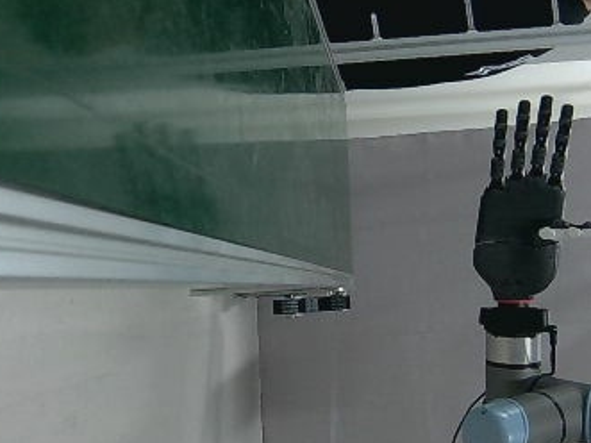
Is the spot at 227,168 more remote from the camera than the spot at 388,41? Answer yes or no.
No
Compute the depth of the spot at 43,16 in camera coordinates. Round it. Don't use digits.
Nineteen centimetres
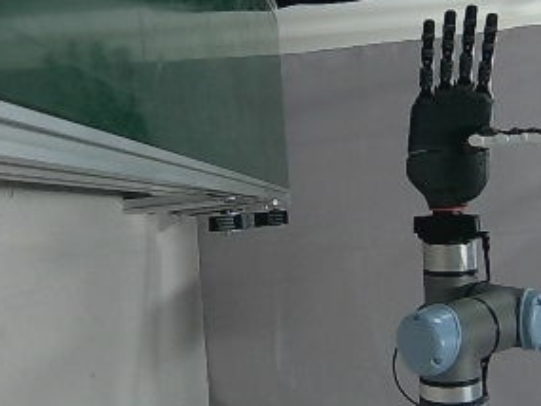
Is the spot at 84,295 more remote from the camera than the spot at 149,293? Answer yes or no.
No
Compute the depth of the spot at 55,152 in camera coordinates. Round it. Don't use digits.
Thirty-four centimetres
